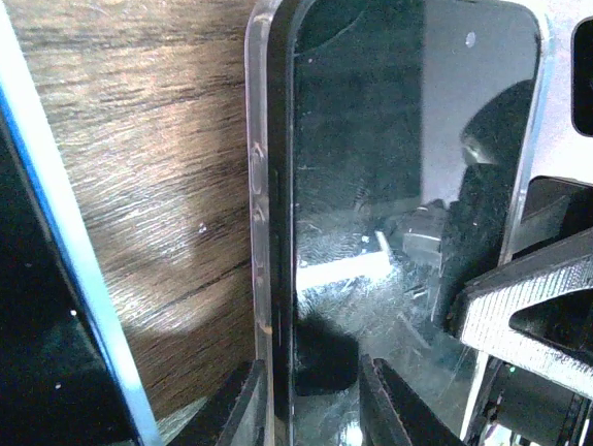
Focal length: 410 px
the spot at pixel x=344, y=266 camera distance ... 8.9 centimetres.
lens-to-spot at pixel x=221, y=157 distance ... 7.9 centimetres.
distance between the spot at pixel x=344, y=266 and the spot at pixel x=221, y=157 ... 3.5 centimetres.
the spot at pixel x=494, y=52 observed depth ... 9.2 centimetres.
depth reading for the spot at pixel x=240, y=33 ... 7.5 centimetres.
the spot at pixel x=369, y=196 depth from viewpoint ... 8.7 centimetres.
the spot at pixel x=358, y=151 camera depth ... 8.1 centimetres.
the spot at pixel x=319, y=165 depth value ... 7.7 centimetres.
